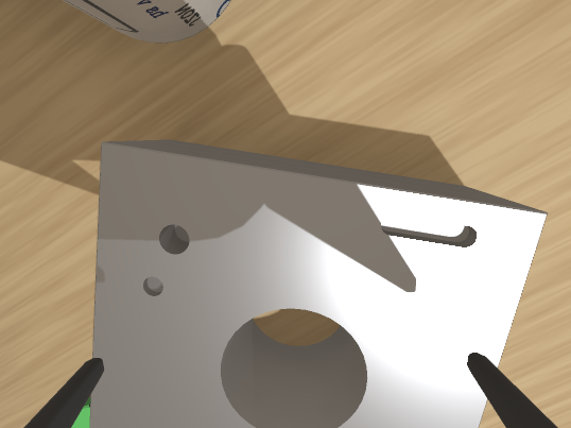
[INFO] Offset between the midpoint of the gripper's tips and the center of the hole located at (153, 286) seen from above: 4.6 cm
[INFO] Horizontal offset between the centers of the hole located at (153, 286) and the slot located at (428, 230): 8.9 cm
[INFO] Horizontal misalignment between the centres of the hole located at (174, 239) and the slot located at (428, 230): 7.9 cm
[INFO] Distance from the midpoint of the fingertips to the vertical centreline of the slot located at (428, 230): 5.0 cm
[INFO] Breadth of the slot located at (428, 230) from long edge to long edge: 0.7 cm
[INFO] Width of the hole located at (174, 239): 1.0 cm
